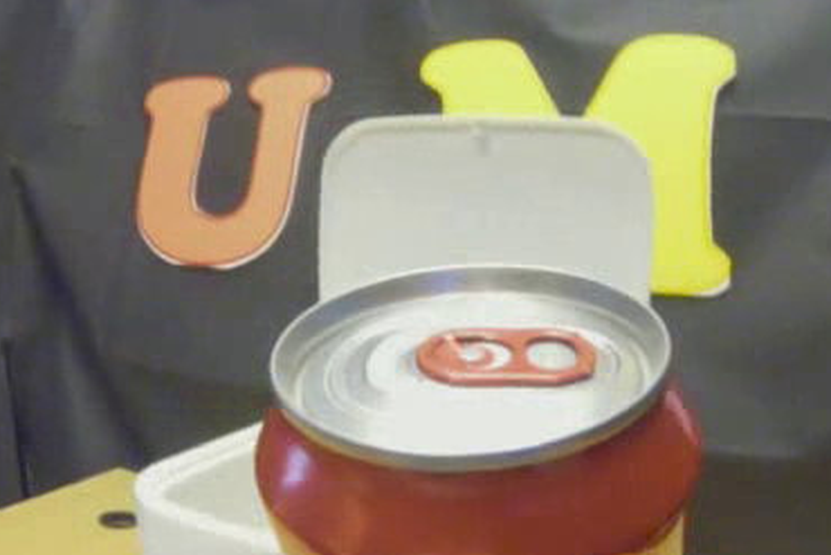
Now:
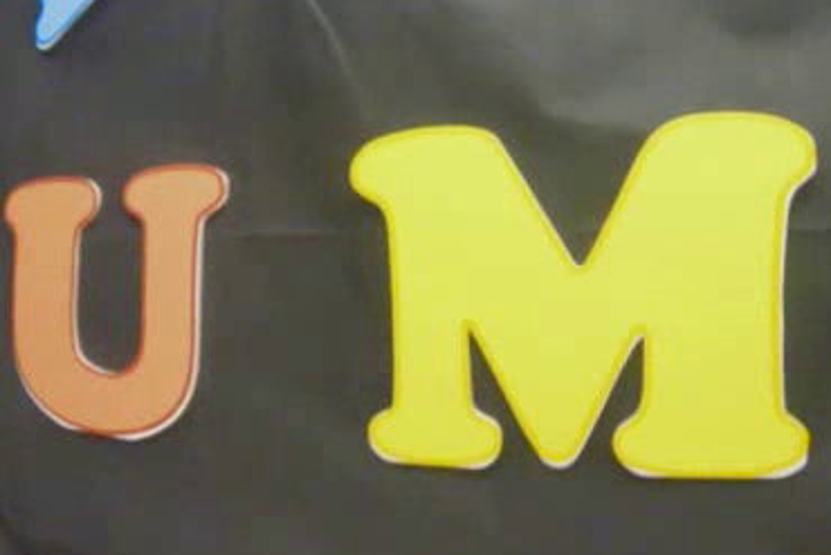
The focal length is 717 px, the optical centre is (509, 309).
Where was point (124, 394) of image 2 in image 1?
[224, 233]
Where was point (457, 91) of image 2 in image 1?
[497, 19]
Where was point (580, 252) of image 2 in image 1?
[572, 126]
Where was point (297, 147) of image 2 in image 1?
[384, 56]
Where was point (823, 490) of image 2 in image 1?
[742, 308]
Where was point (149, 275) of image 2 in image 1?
[261, 144]
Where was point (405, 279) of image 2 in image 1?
hidden
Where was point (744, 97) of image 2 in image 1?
[690, 26]
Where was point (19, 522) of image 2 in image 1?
[104, 350]
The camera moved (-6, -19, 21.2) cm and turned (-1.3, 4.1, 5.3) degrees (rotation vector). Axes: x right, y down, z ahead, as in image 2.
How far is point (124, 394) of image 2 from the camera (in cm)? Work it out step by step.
Same point in image 1: (224, 233)
Lens distortion: too large to triangulate
Depth ≈ 64.8 cm
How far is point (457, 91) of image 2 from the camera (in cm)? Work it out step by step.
Same point in image 1: (497, 19)
Lens distortion: too large to triangulate
Depth ≈ 53.9 cm
